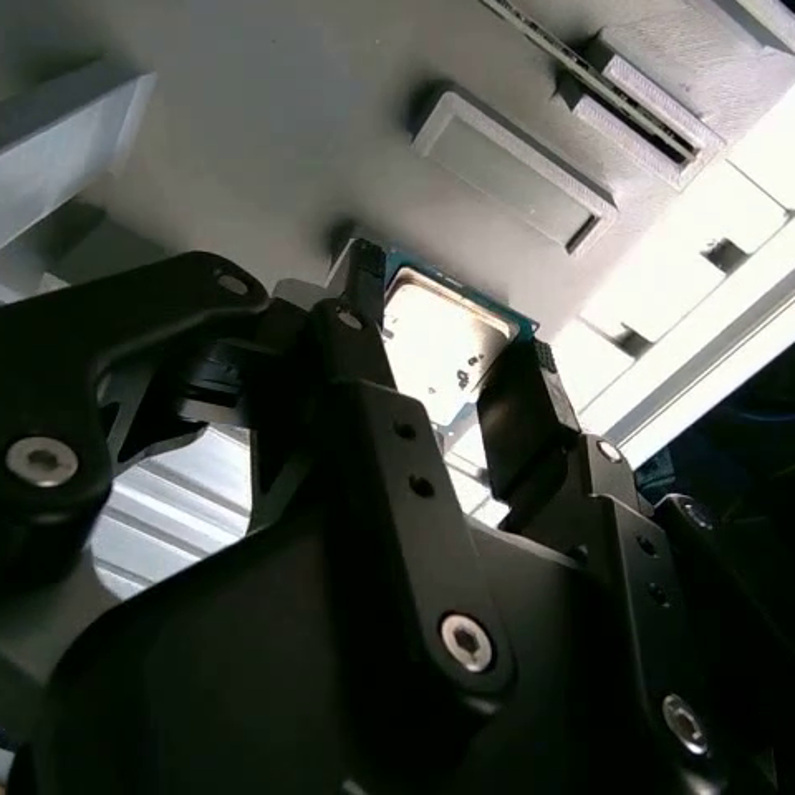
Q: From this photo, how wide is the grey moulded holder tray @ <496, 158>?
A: Around 1.8 centimeters
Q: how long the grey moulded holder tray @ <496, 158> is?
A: Around 5.7 centimeters
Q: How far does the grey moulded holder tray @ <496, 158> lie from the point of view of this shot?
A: Around 17.3 centimeters
